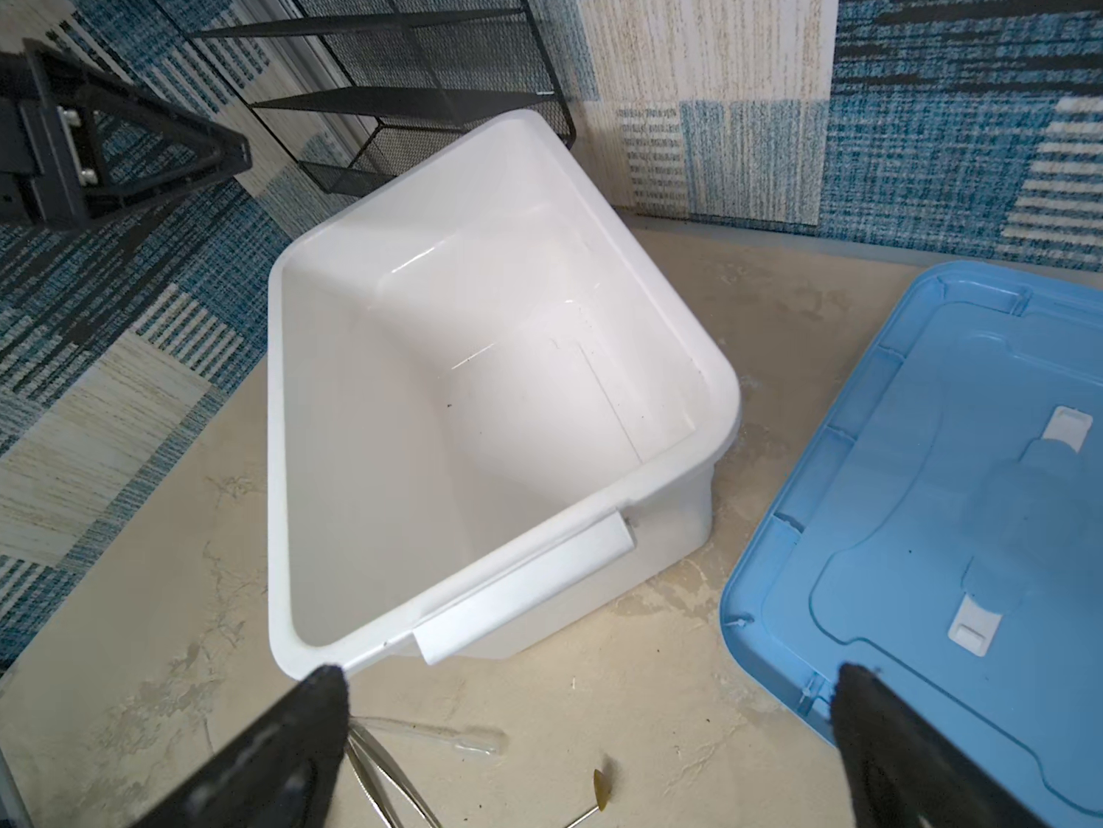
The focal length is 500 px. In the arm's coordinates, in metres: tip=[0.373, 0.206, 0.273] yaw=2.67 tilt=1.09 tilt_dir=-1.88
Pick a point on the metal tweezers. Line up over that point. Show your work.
Metal tweezers: at (369, 759)
Spot straight below the gripper: (714, 755)
Gap right in the picture ≈ -0.244 m
Gap up in the picture ≈ 0.003 m
Picture right, in the arm's axes = (cos(yaw), sin(yaw)) = (cos(2.67), sin(2.67)) = (-0.891, 0.454)
Picture up, in the arm's axes = (-sin(yaw), cos(yaw)) = (-0.454, -0.891)
Move = gap right * picture right + gap up * picture up = -0.244 * (-0.891, 0.454) + 0.003 * (-0.454, -0.891) = (0.216, -0.113) m
New position = tip + move = (0.373, 0.206) + (0.216, -0.113) = (0.589, 0.093) m
Length of the move = sqrt(0.216^2 + (-0.113)^2) = 0.244 m
Lined up already (within 0.02 m)? 0.244 >= 0.02, so no
